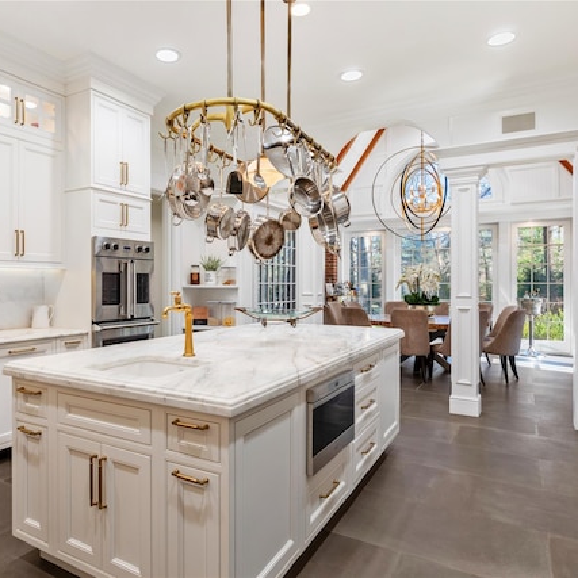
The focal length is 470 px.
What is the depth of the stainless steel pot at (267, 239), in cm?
300.6
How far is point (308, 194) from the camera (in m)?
2.436
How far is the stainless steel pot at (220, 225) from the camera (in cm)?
274.8
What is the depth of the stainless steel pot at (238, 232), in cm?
288.1
